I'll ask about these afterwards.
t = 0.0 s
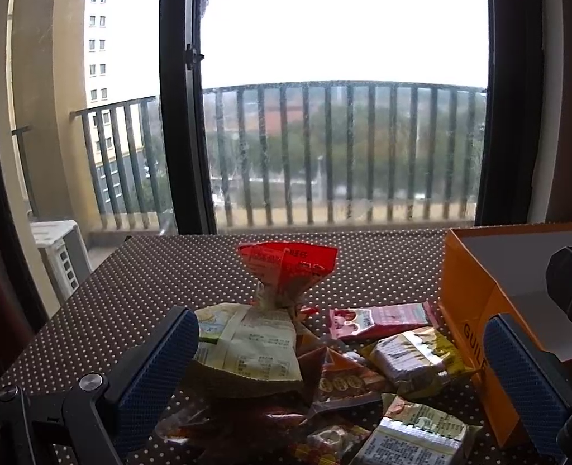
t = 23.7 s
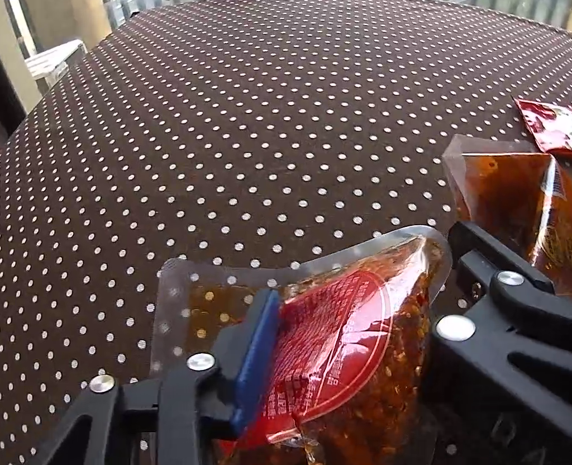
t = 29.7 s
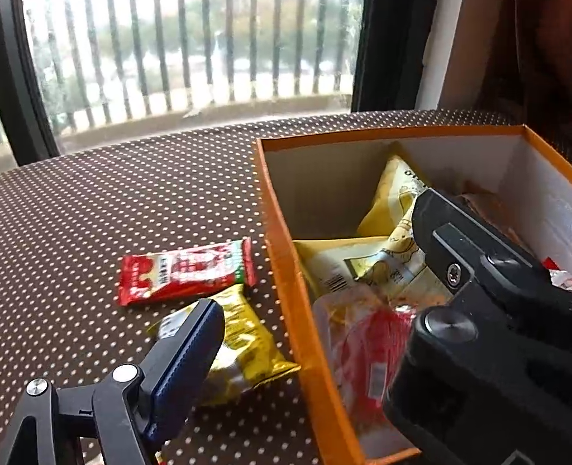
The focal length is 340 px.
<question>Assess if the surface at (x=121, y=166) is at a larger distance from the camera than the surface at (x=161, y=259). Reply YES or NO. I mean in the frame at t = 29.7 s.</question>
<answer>YES</answer>
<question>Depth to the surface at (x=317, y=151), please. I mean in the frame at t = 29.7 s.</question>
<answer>11.7 inches</answer>
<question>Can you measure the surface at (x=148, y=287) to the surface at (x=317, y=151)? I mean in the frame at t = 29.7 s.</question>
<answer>7.9 inches</answer>
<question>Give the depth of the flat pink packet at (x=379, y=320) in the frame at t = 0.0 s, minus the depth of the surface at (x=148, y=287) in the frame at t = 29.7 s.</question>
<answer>3.7 inches</answer>
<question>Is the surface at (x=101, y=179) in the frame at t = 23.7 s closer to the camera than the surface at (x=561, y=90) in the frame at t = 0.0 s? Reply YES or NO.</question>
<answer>YES</answer>
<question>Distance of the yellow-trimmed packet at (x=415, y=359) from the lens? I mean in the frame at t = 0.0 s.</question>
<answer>11.7 inches</answer>
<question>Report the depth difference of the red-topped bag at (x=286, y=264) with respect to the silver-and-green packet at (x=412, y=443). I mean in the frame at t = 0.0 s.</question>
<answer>5.3 inches</answer>
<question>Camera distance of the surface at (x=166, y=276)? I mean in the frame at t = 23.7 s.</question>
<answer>5.9 inches</answer>
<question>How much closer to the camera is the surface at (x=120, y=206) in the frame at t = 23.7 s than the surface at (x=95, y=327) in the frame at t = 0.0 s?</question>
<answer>10.2 inches</answer>
